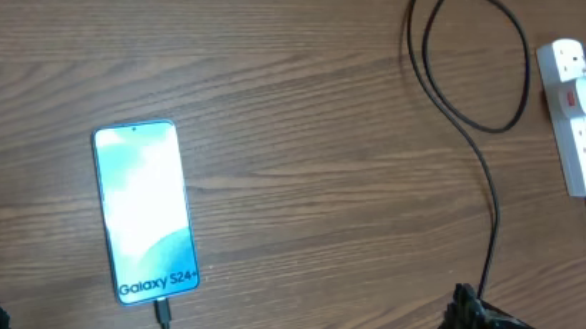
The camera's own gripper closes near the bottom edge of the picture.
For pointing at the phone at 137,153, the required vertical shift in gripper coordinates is down.
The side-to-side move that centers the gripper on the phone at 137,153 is 8 cm left.
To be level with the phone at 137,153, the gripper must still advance 31 cm.
